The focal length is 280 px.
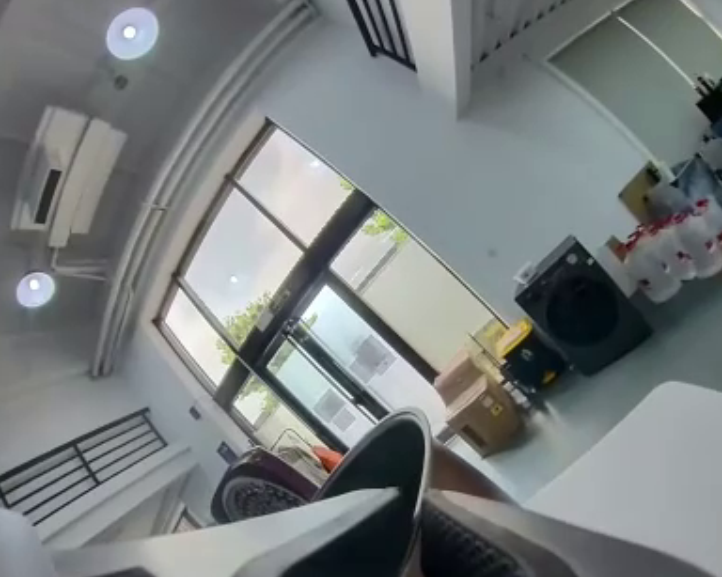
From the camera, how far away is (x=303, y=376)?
3472mm

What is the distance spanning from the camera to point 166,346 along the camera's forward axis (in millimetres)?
4162

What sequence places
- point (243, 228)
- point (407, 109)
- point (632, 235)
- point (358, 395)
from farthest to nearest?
point (243, 228) → point (358, 395) → point (407, 109) → point (632, 235)

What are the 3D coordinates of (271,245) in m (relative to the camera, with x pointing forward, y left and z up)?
(3.643, 1.118, 0.555)

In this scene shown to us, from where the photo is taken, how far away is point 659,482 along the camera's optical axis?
19.0 centimetres

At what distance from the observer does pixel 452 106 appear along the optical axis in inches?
99.06

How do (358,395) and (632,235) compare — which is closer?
(632,235)

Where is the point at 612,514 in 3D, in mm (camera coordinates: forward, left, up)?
(216, -349, -306)

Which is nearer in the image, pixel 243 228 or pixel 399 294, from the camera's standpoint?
pixel 399 294

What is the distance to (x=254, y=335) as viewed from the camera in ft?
12.00

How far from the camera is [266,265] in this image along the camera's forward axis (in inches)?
144.56

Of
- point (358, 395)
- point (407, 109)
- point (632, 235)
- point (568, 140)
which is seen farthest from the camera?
point (358, 395)

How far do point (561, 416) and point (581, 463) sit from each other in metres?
1.65

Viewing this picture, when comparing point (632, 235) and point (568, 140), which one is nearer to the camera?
point (632, 235)

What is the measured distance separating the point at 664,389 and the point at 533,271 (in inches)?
68.83

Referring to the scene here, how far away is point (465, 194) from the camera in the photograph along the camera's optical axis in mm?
2633

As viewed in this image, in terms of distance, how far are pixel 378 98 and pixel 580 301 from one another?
2.81 m

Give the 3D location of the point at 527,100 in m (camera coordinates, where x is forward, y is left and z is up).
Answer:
(2.407, -1.547, 1.996)

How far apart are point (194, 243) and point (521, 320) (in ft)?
14.51

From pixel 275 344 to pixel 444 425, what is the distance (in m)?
2.34

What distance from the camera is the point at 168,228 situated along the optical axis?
151.46 inches

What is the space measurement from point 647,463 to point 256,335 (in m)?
3.87

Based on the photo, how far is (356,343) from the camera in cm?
325.9
